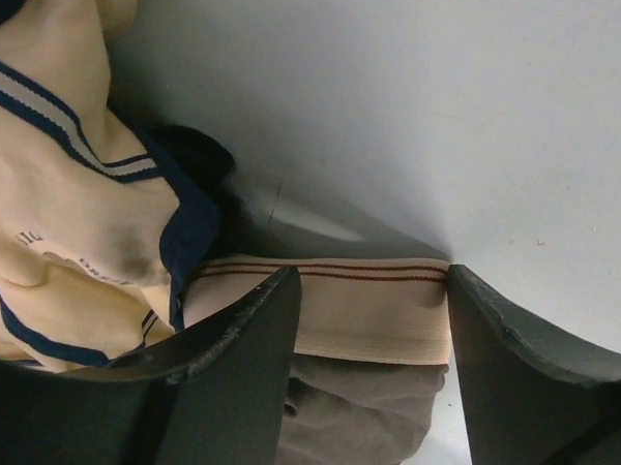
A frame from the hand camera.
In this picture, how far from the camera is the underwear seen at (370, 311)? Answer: 14.8 cm.
